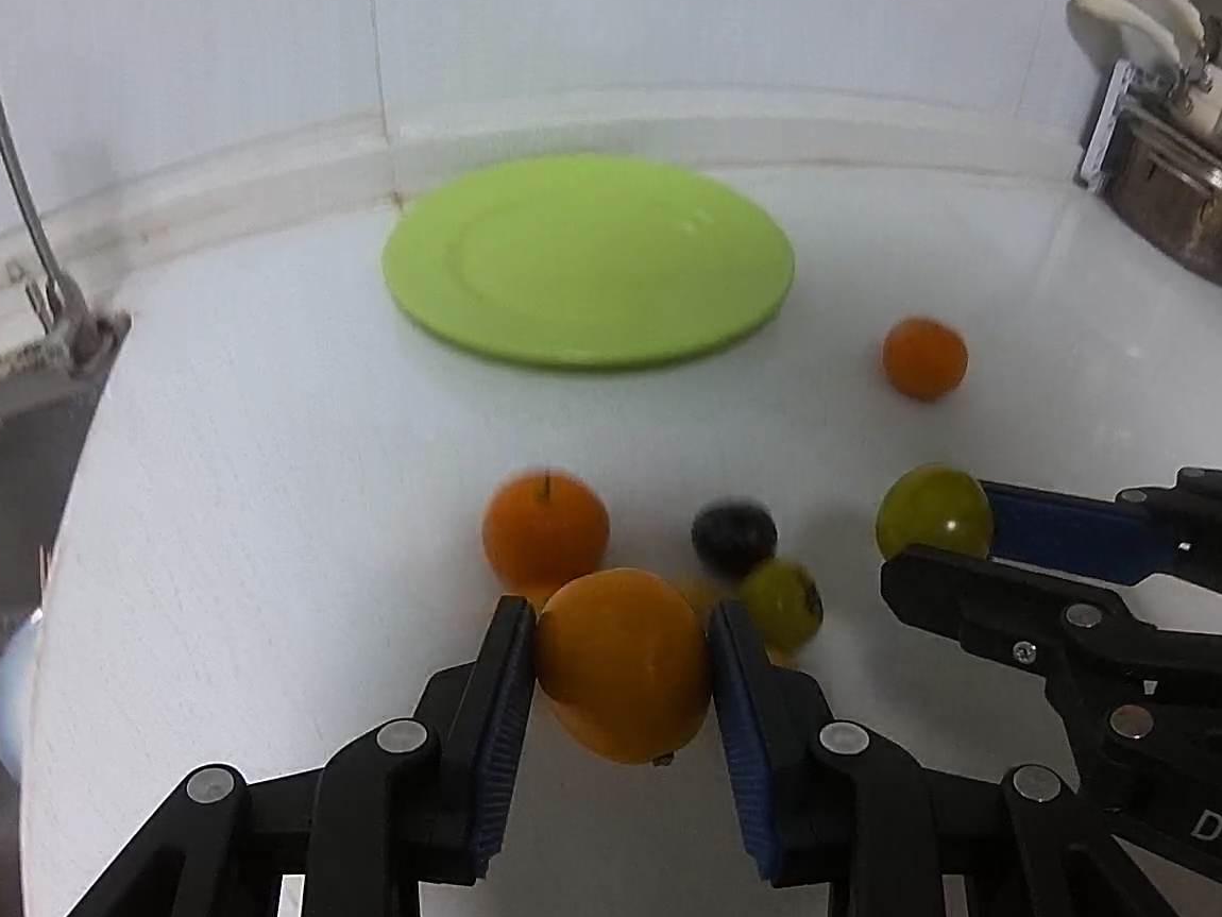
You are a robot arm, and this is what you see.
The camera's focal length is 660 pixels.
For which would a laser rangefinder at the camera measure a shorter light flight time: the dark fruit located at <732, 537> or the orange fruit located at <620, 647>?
the orange fruit
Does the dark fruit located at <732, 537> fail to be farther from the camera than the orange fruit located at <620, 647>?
no
